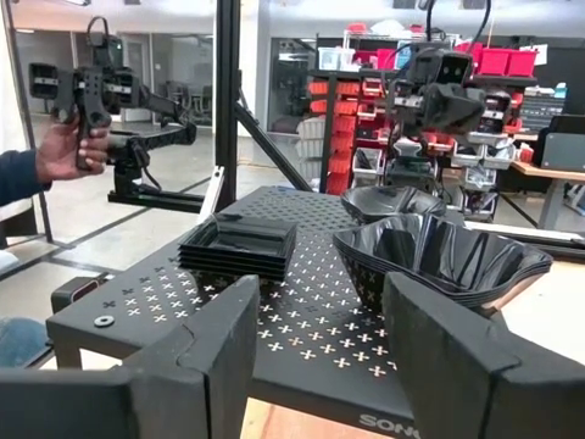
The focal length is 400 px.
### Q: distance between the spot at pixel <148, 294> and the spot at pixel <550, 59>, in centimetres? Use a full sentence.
Taking depth into account, the spot at pixel <148, 294> and the spot at pixel <550, 59> are 525.6 cm apart.

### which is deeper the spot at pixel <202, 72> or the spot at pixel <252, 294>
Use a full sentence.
Given the spot at pixel <202, 72> and the spot at pixel <252, 294>, the farther one from the lens is the spot at pixel <202, 72>.

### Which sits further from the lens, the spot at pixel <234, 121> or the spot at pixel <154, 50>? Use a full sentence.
When the spot at pixel <154, 50> and the spot at pixel <234, 121> are compared by camera distance, the farther is the spot at pixel <154, 50>.

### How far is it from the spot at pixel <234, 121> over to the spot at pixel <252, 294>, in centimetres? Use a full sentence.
The segment joining the spot at pixel <234, 121> and the spot at pixel <252, 294> has a length of 71.9 cm.

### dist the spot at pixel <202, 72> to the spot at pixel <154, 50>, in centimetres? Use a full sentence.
The distance of the spot at pixel <202, 72> from the spot at pixel <154, 50> is about 69.0 cm.

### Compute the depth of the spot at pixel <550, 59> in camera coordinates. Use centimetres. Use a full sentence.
From where the picture was taken, the spot at pixel <550, 59> is about 428.9 cm away.

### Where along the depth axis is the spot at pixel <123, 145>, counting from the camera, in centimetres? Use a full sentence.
The spot at pixel <123, 145> lies at roughly 80.6 cm from the camera.

